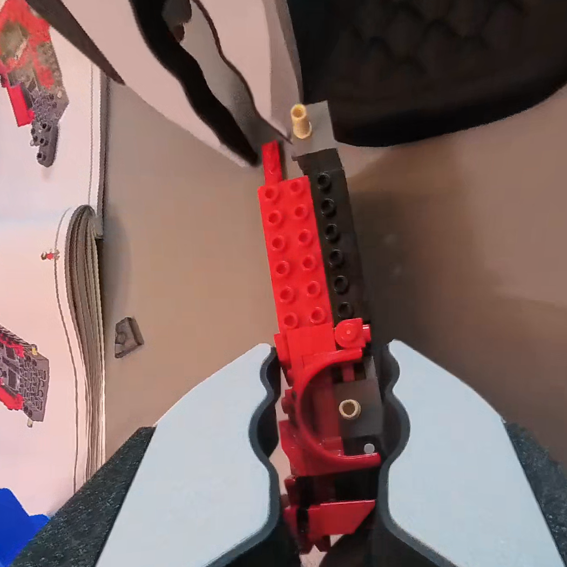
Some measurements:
Compute the depth of the spot at (72, 17) in camera coordinates. (in m) Digits only. 0.190
Kindly provide the distance between the spot at (483, 64) and the spot at (460, 494). (in m) Digits only. 0.159
What's the distance to the spot at (297, 229) from the camera position in m? Digits only. 0.140
Where along the depth axis is the spot at (270, 360), counting from the camera in m? Digits only. 0.118
Which one is less deep in the scene, the spot at (460, 494) or the spot at (426, 215)? spot at (460, 494)
